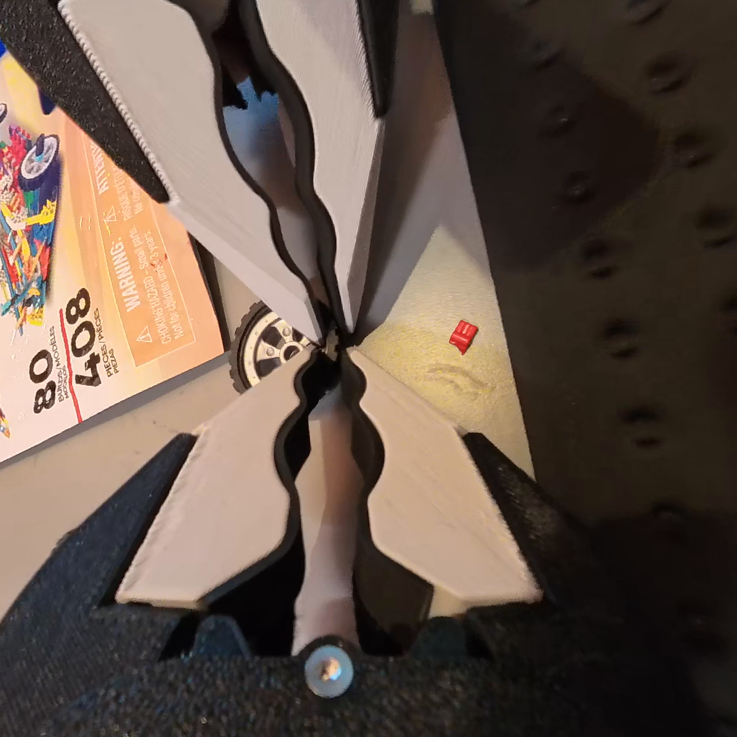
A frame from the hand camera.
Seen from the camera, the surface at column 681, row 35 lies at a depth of 4.8 inches.
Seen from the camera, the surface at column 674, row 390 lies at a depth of 4.2 inches.
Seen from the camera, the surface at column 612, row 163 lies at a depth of 4.8 inches.
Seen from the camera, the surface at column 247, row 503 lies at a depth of 3.0 inches.
